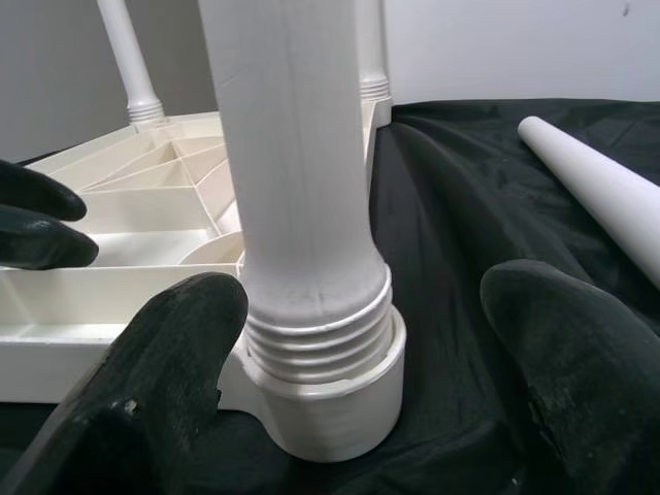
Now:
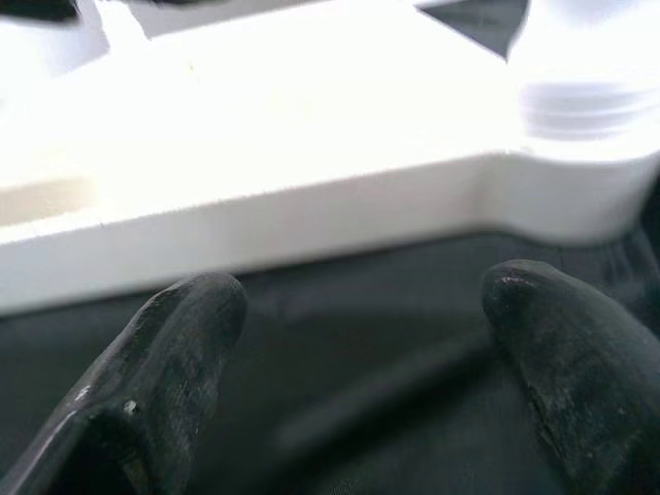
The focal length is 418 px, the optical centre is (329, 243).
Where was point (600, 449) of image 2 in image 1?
on the gripper
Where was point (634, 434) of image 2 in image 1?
on the gripper
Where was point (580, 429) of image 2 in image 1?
on the gripper
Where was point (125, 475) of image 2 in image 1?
on the gripper
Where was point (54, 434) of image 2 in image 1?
on the gripper
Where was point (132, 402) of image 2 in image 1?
on the gripper
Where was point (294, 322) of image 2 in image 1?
hidden
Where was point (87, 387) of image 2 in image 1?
on the gripper
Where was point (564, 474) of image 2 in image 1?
on the gripper
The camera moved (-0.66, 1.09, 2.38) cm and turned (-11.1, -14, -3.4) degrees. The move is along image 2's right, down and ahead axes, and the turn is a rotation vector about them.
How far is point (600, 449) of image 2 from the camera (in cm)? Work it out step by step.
Same point in image 1: it moves with the camera, so can't triangulate
Depth ≈ 6.3 cm
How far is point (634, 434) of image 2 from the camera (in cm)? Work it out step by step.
Same point in image 1: it moves with the camera, so can't triangulate
Depth ≈ 5.8 cm
